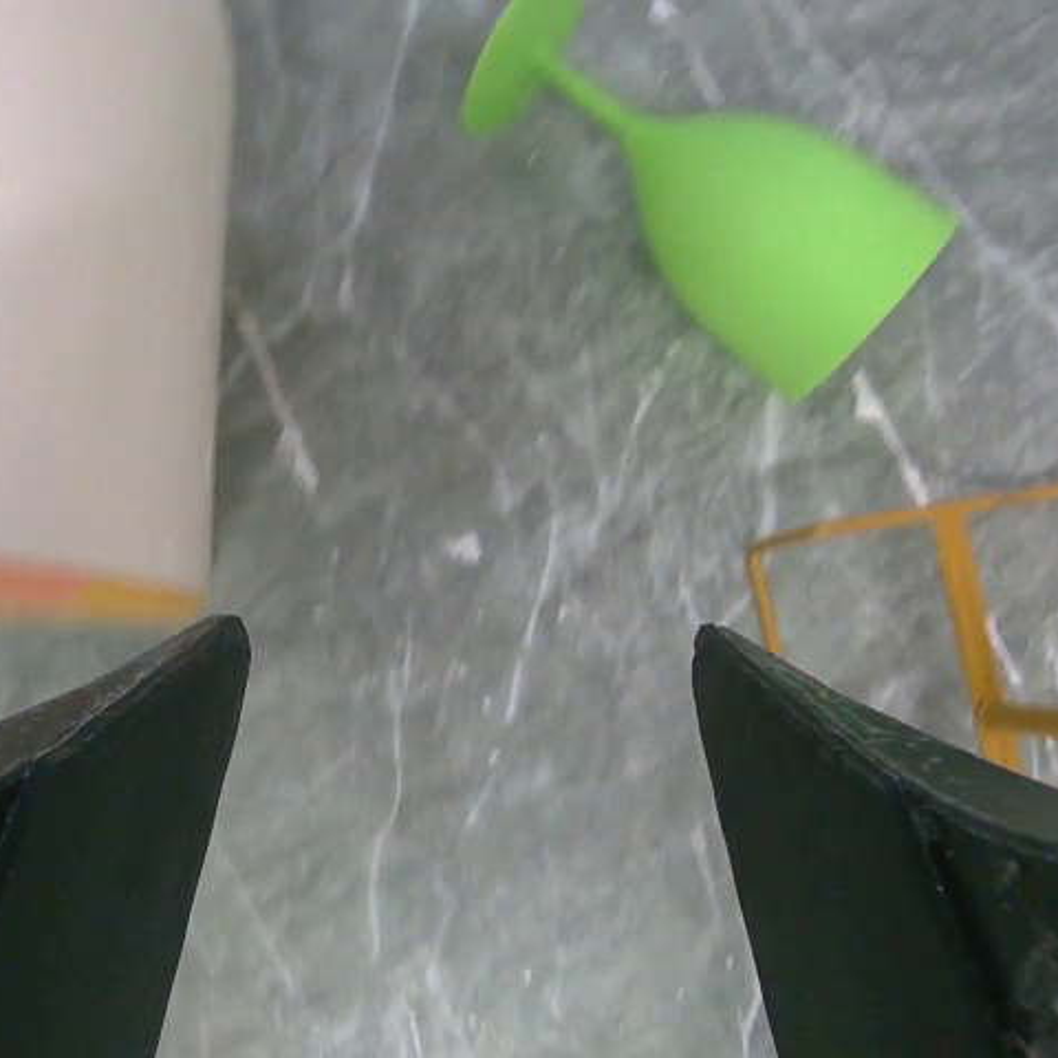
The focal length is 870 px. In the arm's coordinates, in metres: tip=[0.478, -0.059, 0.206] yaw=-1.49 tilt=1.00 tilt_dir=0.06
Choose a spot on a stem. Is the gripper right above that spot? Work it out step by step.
Stem: pixel (574, 87)
Where the gripper would land: (473, 647)
Gap right in the picture ≈ 0.038 m
Gap up in the picture ≈ 0.211 m
Picture right, in the arm's axes = (cos(yaw), sin(yaw)) = (cos(-1.49), sin(-1.49)) = (0.081, -0.997)
Picture up, in the arm's axes = (-sin(yaw), cos(yaw)) = (0.997, 0.081)
Move = gap right * picture right + gap up * picture up = 0.038 * (0.081, -0.997) + 0.211 * (0.997, 0.081) = (0.213, -0.021) m
New position = tip + move = (0.478, -0.059) + (0.213, -0.021) = (0.691, -0.080) m
Distance to move = sqrt(0.213^2 + (-0.021)^2) = 0.214 m
Lined up (within 0.02 m)? 0.214 >= 0.02, so no
